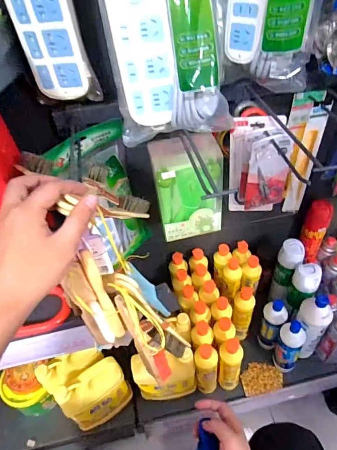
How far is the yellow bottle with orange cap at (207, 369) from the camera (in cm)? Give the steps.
Endpoints: (204, 344), (210, 394)
Actual size ~ 12.3 cm
Size in pixels = sqrt((210 - 204)**2 + (394 - 344)**2) = 50 px
Focal length ~ 320 px
Depth = focal length * actual size / size in pixels = 320 * 12.3 / 50 = 78.7 cm
